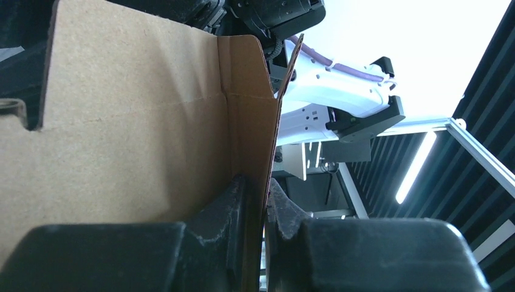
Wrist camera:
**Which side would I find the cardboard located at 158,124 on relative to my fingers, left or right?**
Left.

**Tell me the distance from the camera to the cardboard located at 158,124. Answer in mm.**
Around 100 millimetres.

